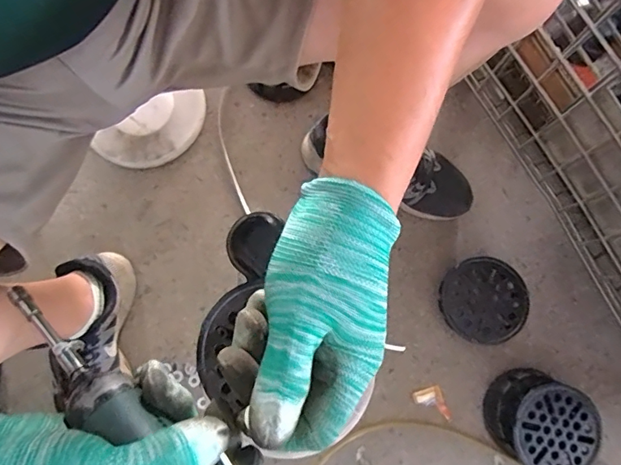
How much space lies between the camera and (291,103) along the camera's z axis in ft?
2.606

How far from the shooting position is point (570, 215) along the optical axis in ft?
1.933

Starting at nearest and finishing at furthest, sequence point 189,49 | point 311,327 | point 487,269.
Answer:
1. point 311,327
2. point 189,49
3. point 487,269

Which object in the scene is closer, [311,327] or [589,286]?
[311,327]

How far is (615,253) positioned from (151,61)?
21.73 inches

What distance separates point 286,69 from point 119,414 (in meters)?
0.327

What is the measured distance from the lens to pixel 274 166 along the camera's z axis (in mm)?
772

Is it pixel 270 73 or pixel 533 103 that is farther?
pixel 533 103

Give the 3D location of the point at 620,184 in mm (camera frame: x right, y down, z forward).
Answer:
(330, -51, 475)

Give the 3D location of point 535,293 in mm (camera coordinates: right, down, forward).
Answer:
(371, 101, 735)

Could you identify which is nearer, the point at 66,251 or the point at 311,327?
the point at 311,327

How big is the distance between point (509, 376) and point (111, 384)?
622 mm

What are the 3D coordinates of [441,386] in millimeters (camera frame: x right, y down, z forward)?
(208, 246, 711)

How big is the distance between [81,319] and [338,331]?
46.6 centimetres

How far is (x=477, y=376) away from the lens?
0.707 meters

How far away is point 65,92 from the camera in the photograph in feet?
1.275

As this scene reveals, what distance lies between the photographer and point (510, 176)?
2.529 ft

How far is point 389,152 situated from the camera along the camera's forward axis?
22.8 centimetres

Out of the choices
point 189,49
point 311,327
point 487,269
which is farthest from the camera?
point 487,269

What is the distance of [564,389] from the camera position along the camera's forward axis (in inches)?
25.72

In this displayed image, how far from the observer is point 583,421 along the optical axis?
64.4cm

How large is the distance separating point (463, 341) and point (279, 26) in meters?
0.559
